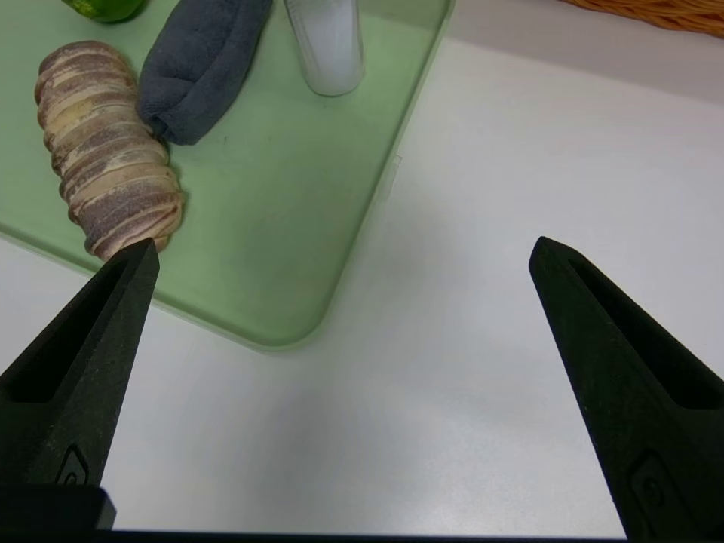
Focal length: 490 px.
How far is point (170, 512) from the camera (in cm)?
28.5
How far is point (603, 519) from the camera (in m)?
0.25
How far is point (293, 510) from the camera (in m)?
0.27
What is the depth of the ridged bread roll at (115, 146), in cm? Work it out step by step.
Real size ≈ 6.4 cm
Edges: (54, 170), (150, 133)
Size in pixels = √((150 − 54)² + (170 − 133)²) = 103 px
Depth = focal length × real size / size in pixels = 490 × 6.4 / 103 = 30.4 cm
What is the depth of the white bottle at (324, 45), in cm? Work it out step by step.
Real size ≈ 3.4 cm
Edges: (300, 49), (361, 41)
Size in pixels = √((361 − 300)² + (49 − 41)²) = 62 px
Depth = focal length × real size / size in pixels = 490 × 3.4 / 62 = 26.9 cm
